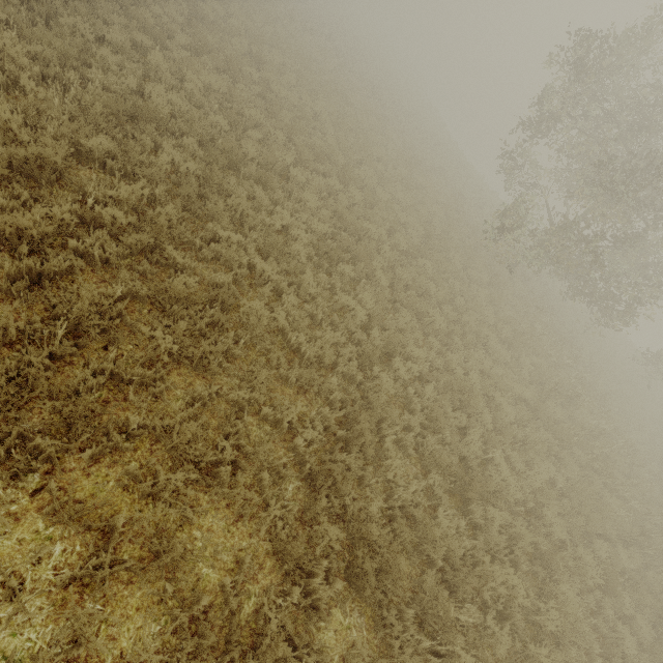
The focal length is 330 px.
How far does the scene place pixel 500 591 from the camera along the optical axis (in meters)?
5.29

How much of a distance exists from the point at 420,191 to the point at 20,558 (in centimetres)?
1838

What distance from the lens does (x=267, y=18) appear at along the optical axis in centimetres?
1806

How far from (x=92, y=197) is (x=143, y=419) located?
3.39 meters

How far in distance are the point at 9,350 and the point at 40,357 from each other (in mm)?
724

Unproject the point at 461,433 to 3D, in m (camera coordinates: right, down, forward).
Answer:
(3.07, 2.41, 7.82)

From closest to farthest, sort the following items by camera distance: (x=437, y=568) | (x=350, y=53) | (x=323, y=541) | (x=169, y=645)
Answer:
(x=169, y=645) < (x=323, y=541) < (x=437, y=568) < (x=350, y=53)

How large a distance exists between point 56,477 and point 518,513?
828 cm

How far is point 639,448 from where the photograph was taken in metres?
14.1

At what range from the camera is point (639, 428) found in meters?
15.5

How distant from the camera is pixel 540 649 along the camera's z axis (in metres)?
5.00

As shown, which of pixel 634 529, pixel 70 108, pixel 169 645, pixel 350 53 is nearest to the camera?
pixel 169 645

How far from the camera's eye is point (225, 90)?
9703 millimetres

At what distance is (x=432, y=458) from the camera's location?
6250mm

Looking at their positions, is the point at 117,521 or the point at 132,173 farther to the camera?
the point at 132,173

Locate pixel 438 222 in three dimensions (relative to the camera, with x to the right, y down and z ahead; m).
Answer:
(4.78, -4.87, 14.77)

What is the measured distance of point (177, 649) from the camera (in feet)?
10.5

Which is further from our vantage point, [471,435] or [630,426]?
[630,426]

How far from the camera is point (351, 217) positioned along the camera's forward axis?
10516mm

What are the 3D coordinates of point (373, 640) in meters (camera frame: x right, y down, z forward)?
(0.54, 3.97, 4.26)

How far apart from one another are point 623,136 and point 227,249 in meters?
17.7

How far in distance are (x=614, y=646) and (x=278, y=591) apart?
7.91 meters

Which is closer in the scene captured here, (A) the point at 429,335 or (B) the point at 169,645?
(B) the point at 169,645
